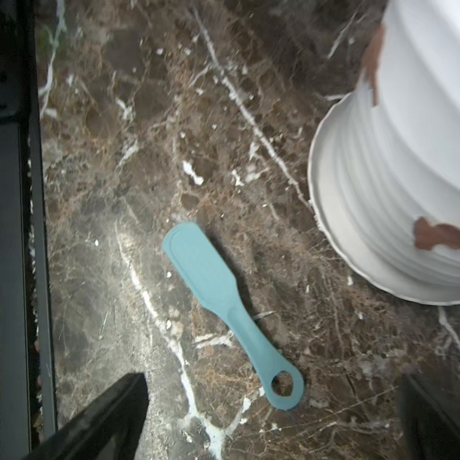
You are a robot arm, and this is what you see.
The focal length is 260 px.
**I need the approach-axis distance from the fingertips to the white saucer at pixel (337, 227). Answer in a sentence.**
The remaining forward travel before the fingers are even with the white saucer is 0.150 meters.

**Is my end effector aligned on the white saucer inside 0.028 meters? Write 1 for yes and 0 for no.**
0

